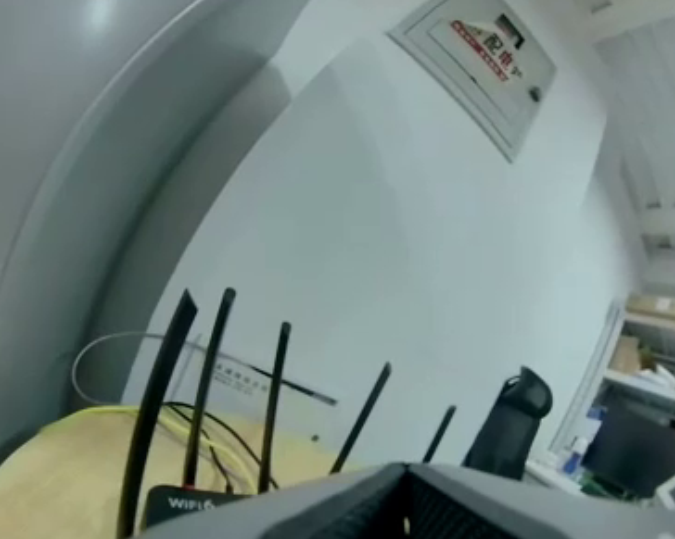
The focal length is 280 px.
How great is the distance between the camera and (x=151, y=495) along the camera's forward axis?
0.539 feet

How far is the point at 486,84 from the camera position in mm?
635

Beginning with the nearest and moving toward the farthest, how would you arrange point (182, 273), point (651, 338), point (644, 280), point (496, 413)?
point (182, 273)
point (496, 413)
point (651, 338)
point (644, 280)

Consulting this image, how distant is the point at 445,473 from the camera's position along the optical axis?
76 mm

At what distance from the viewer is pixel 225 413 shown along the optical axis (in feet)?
1.477

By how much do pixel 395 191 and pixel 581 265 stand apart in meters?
1.204

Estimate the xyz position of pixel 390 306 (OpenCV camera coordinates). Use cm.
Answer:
(10.9, 7.6, 57.4)

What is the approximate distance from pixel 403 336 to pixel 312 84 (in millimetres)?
549

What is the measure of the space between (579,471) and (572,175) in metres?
1.343

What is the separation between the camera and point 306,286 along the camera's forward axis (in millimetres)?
528

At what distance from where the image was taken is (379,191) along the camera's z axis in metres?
0.563

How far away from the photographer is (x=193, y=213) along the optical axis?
62.8cm

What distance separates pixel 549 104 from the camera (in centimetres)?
72.5

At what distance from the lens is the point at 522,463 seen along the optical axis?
2.575ft

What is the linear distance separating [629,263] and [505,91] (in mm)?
1710

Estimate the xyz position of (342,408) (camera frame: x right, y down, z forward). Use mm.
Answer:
(3, 293, 546)

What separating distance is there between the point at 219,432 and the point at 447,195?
2.092 feet

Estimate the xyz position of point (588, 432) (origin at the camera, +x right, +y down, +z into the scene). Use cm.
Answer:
(124.6, 77.8, 89.0)

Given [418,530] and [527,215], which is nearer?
[418,530]

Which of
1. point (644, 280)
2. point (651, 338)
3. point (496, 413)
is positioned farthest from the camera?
point (644, 280)

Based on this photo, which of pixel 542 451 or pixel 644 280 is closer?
pixel 542 451

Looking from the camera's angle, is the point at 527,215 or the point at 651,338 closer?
the point at 527,215

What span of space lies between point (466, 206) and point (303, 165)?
14.87 inches
